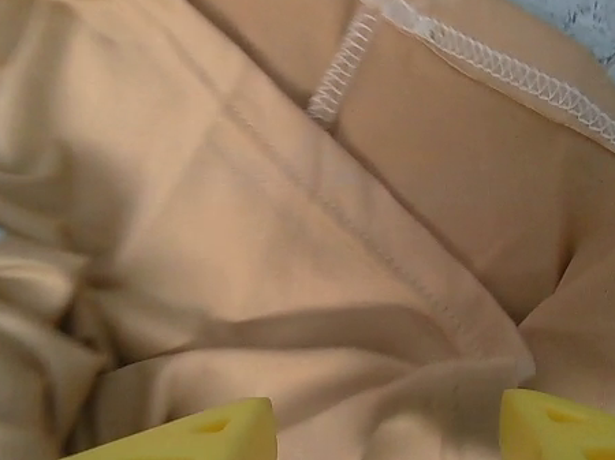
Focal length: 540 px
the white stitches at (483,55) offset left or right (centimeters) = 2.5 right
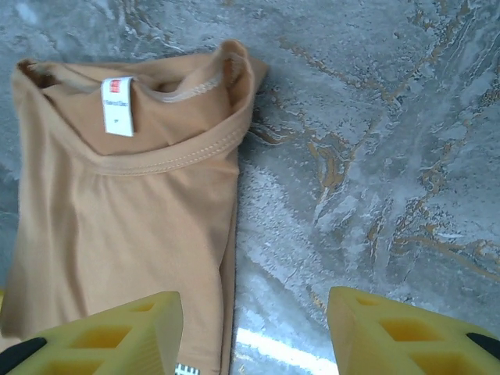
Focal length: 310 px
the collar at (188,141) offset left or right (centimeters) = 3.4 left
